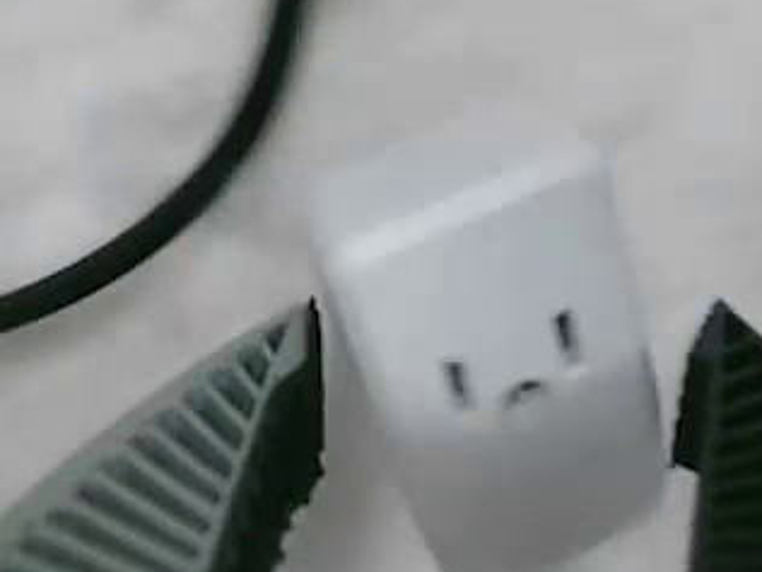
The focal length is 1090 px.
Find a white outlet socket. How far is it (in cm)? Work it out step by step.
Location: (495, 370)
Edges: (366, 381), (642, 325)
Size in the image = sqrt((642 - 366)^2 + (381 - 325)^2) = 282 px
True size ≈ 2.8 cm
Distance = focal length * true size / size in the image = 1090 * 2.8 / 282 = 10.8 cm
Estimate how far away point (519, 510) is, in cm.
11.3
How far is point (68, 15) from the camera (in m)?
0.13
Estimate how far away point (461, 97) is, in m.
0.13
